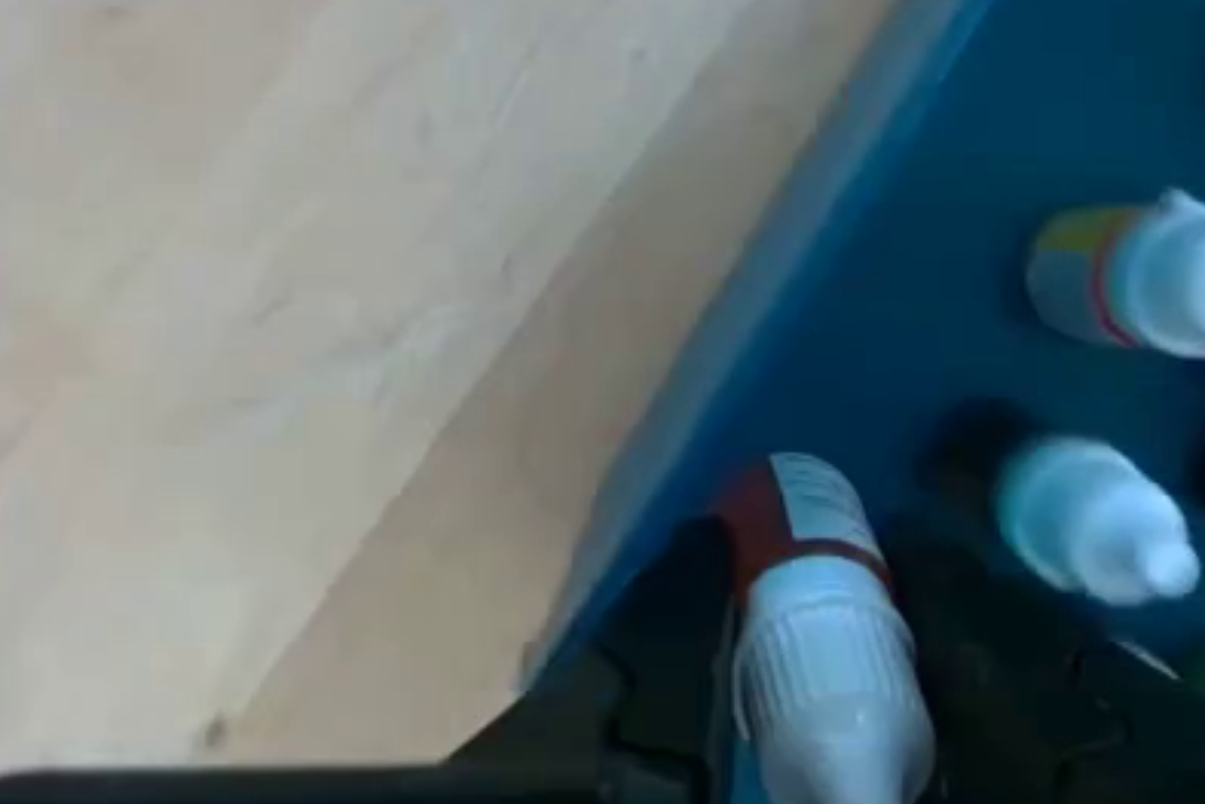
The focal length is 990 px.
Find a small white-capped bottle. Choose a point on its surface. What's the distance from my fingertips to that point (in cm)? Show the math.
Where the fingertips would meet: pixel (794, 543), depth ≈ 11.0 cm
Small white-capped bottle: pixel (1179, 279), depth ≈ 10.5 cm
Ahead = object depth - fingertip depth = 10.5 - 11.0 = -0.5 cm
Right of the fingertips ≈ 4.1 cm
Down from the fingertips ≈ -2.9 cm
Straight-line distance = sqrt(ahead^2 + right^2 + down^2) = sqrt((-0.5)^2 + 4.1^2 + (-2.9)^2) = 5.0 cm
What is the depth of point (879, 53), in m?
0.137
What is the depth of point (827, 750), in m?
0.070
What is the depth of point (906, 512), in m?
0.138
